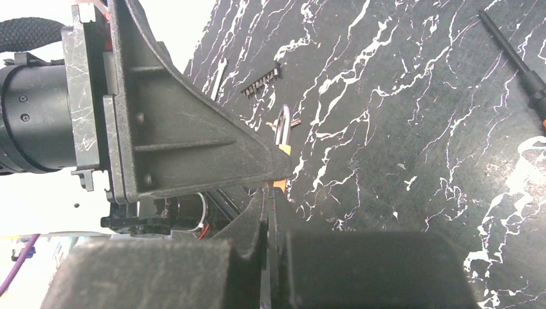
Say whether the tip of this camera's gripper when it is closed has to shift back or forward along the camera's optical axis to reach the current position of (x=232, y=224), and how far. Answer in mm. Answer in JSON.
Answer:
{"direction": "back", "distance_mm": 56}

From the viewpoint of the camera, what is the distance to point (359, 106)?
0.325 meters

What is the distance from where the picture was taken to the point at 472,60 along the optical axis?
0.857 feet

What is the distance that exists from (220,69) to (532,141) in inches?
17.56

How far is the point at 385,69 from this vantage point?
31.3cm

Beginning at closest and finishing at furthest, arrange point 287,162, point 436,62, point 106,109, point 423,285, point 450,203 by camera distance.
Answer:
1. point 423,285
2. point 106,109
3. point 287,162
4. point 450,203
5. point 436,62

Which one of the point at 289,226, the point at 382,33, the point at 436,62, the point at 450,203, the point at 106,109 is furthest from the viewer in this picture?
the point at 382,33

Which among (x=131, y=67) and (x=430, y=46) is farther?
(x=430, y=46)

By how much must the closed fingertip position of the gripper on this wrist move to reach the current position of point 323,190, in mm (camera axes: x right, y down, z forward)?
(68, 23, 186)

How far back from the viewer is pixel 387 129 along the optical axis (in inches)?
11.79

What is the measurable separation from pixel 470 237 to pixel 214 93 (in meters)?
0.431

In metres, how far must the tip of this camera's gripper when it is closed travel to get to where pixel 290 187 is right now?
0.220

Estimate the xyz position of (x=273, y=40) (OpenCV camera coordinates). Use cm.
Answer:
(0.1, -18.4, 43.8)

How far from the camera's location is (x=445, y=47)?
278mm

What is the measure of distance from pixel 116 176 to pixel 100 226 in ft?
0.907

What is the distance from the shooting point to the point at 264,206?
0.112m

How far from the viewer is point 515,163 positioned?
228 millimetres

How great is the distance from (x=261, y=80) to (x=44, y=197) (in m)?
0.322

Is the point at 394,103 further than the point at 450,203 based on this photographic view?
Yes

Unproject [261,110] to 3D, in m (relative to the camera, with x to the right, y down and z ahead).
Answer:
(-0.018, -0.071, 0.425)

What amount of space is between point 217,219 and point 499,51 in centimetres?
39.9

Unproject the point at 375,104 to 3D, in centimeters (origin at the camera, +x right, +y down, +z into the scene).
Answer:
(11.5, -5.9, 31.4)

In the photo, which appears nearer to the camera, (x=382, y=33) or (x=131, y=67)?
(x=131, y=67)

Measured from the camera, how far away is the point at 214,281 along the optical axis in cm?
3.1

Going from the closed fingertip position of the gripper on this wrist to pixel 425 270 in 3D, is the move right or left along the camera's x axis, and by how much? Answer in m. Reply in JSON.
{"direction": "right", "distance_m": 0.025}

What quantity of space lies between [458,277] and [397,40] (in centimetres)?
33.6

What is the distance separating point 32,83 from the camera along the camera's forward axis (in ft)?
0.431
